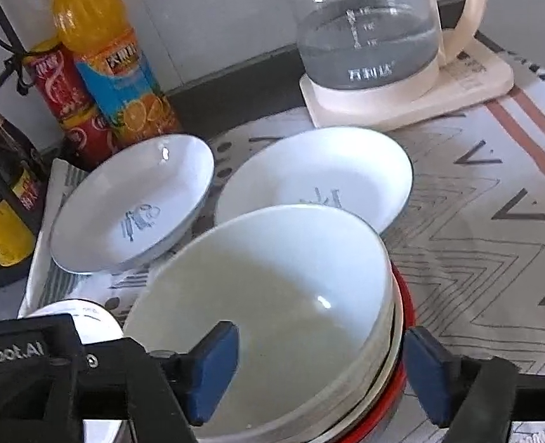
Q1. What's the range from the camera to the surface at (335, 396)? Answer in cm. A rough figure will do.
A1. Relative to the camera, the surface at (335, 396) sits at a depth of 19 centimetres.

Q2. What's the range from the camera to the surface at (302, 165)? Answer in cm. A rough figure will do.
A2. Relative to the camera, the surface at (302, 165) sits at a depth of 47 centimetres.

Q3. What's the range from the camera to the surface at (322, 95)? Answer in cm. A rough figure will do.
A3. Relative to the camera, the surface at (322, 95) sits at a depth of 49 centimetres.

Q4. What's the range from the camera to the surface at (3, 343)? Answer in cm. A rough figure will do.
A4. Relative to the camera, the surface at (3, 343) sits at a depth of 12 centimetres.

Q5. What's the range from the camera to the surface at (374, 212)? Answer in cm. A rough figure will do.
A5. Relative to the camera, the surface at (374, 212) sits at a depth of 40 centimetres.

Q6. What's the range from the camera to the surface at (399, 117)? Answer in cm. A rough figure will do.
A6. Relative to the camera, the surface at (399, 117) sits at a depth of 46 centimetres.

